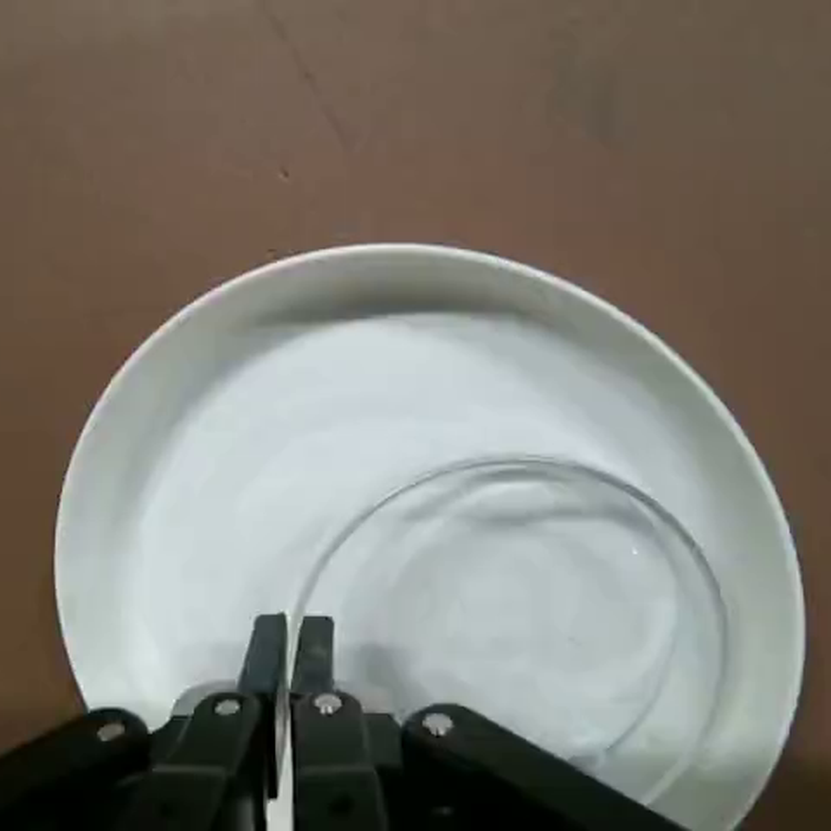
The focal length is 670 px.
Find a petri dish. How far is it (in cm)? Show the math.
Location: (527, 589)
Opposite edges: (335, 538), (725, 671)
Size in the image = √((725 − 335)² + (671 − 538)²) = 412 px
Actual size ≈ 10.2 cm
Depth = focal length × actual size / size in the image = 670 × 10.2 / 412 = 16.6 cm
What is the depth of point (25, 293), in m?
0.196
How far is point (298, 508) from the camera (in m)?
0.184
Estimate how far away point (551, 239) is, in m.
0.160
